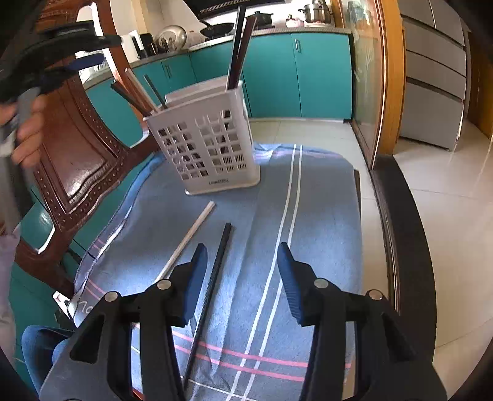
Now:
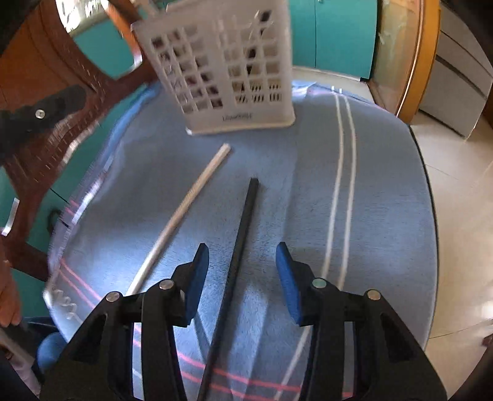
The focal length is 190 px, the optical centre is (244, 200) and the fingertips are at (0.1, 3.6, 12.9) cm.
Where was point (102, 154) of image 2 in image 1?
[122, 206]
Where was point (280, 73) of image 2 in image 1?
[242, 150]
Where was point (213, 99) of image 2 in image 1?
[202, 170]
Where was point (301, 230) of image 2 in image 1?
[256, 253]
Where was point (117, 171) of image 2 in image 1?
[134, 219]
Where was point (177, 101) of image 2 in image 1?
[177, 170]
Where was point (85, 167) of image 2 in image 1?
[109, 216]
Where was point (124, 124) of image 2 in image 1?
[138, 184]
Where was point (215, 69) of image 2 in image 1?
[200, 151]
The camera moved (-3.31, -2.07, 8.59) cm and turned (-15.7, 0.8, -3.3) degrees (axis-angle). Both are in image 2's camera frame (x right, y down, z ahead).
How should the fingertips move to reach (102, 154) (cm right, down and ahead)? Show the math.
Match in image 1: (122, 206)
Lens distortion: too large to triangulate
Depth by eye ~ 21.8 cm
Right of the camera ~ -21.1 cm
Down from the camera ~ -6.8 cm
From the fingertips = (right, down, depth) - fingertips = (-21.1, -6.8, 21.8) - (0.1, 3.6, 12.9) = (-21.2, -10.4, 8.9) cm
Between the fingers? no
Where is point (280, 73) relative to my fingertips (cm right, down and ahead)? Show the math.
Match in image 1: (242, 150)
Lens distortion: too large to triangulate
Depth by eye ~ 14.2 cm
Right of the camera ~ 3.2 cm
Down from the camera ~ -11.5 cm
From the fingertips = (right, down, depth) - fingertips = (3.2, -11.5, 14.2) - (0.1, 3.6, 12.9) = (3.1, -15.1, 1.3) cm
Between the fingers? no
